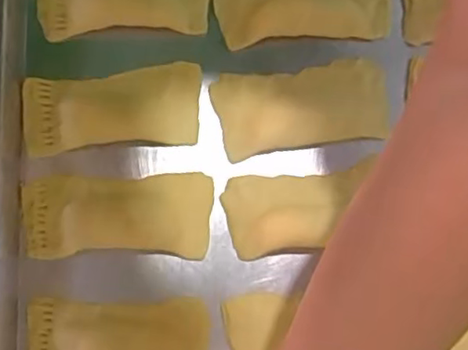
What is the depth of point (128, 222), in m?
0.378
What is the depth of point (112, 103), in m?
0.395
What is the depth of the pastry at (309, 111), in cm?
40.2
